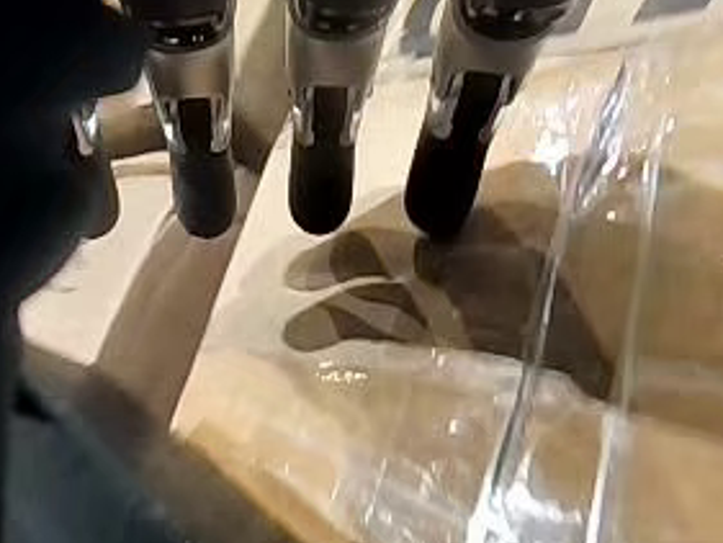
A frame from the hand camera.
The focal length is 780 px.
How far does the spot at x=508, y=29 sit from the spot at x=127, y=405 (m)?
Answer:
About 0.117m apart.
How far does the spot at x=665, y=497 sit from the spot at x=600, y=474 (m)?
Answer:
About 0.008m apart.
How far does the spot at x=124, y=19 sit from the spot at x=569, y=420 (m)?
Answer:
About 0.081m apart.
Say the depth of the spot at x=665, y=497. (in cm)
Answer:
Looks like 9.9cm.
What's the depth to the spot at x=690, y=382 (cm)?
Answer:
It's about 10.3cm away.
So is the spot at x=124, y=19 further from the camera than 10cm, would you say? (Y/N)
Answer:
N
